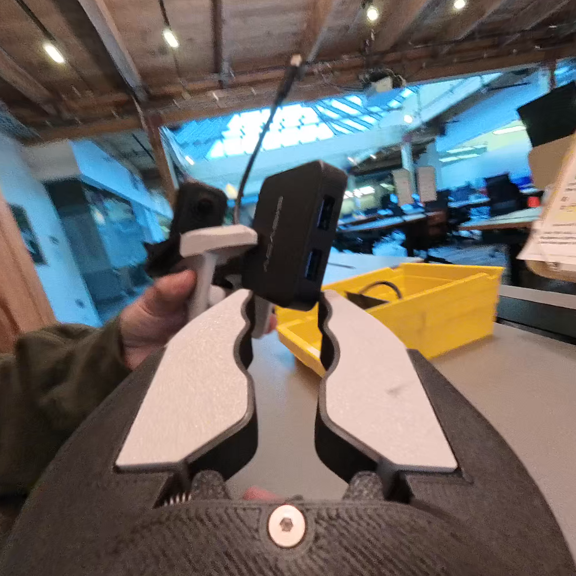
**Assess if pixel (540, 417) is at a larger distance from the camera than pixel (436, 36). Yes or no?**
no

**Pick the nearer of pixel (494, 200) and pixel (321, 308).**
The closer one is pixel (321, 308).

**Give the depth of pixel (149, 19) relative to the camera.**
Somewhere near 3.67 metres.

